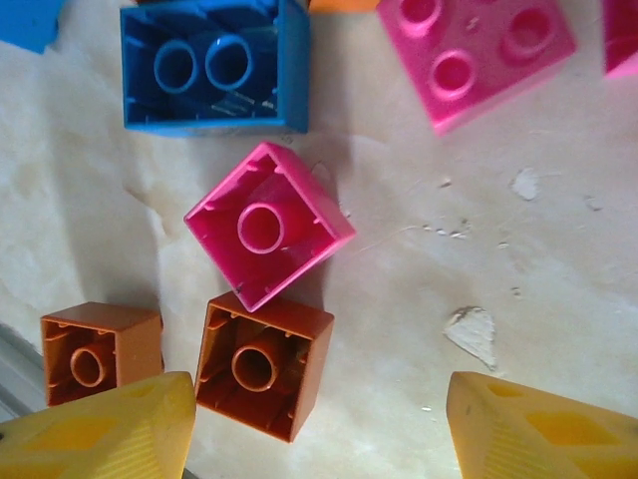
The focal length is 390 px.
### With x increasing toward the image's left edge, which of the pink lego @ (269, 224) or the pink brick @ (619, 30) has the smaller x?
the pink brick

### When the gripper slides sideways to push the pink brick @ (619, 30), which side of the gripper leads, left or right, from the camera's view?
right

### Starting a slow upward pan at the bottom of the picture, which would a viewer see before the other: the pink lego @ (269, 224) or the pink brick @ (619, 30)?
the pink lego

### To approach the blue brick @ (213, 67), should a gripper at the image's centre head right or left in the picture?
left

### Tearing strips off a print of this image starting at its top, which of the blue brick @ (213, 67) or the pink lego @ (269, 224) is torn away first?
the blue brick

